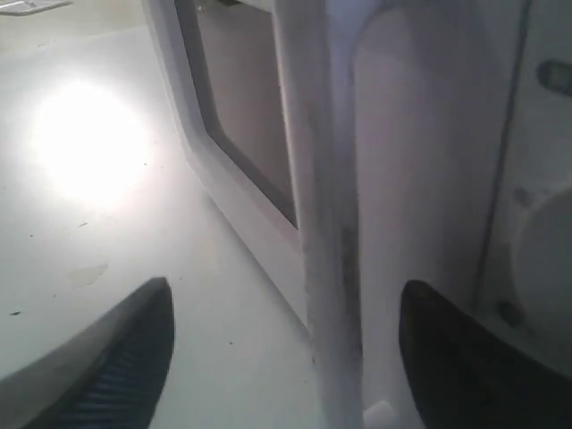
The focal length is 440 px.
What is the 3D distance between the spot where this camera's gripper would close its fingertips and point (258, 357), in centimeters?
18.7

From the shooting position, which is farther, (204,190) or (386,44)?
(204,190)

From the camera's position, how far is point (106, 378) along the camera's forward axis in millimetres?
72

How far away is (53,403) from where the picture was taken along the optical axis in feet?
0.20

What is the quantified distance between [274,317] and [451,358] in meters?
0.24

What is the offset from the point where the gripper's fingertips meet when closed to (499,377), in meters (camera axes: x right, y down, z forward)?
(0.037, -0.001, -0.044)

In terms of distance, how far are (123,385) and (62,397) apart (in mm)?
20

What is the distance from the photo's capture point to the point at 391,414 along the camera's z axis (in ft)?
0.61

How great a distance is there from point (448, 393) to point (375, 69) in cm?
7.2

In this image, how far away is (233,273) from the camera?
353mm

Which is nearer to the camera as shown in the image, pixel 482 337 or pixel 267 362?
pixel 482 337

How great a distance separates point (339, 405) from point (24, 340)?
0.25m

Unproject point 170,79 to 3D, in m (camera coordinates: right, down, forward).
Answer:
(-0.096, -0.098, 0.372)

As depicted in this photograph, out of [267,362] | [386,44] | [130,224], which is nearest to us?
[386,44]

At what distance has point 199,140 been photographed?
39.2 cm

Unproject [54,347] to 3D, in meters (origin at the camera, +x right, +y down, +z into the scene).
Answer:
(-0.158, 0.104, 0.305)

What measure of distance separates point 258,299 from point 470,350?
25.5 cm

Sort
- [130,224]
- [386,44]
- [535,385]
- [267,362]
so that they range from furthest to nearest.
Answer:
[130,224] > [267,362] > [386,44] > [535,385]

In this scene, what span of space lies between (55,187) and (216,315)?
274mm

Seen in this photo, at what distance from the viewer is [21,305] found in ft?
1.11

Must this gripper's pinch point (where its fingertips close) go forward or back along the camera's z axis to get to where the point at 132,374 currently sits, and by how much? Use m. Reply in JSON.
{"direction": "back", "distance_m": 0.034}

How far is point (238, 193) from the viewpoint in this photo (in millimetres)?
329

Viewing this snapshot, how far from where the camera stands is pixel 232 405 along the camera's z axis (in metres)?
0.26

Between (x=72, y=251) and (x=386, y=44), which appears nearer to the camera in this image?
(x=386, y=44)

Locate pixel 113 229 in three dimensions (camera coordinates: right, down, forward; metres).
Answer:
(-0.159, 0.031, 0.412)

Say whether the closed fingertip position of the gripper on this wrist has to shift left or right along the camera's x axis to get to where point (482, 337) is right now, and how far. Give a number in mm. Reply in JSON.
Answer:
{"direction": "right", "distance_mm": 41}

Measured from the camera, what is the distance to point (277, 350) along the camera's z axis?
0.964 ft
